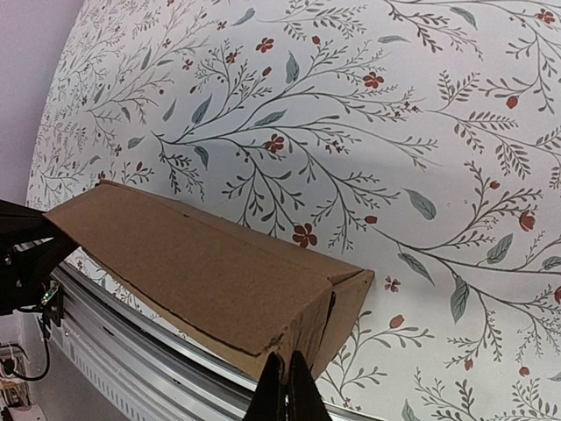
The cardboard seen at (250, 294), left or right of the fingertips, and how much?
1.3 centimeters left
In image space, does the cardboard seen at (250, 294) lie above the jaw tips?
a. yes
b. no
a
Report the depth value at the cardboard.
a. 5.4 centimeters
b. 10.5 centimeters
b
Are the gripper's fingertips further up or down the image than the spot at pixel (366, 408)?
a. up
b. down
a
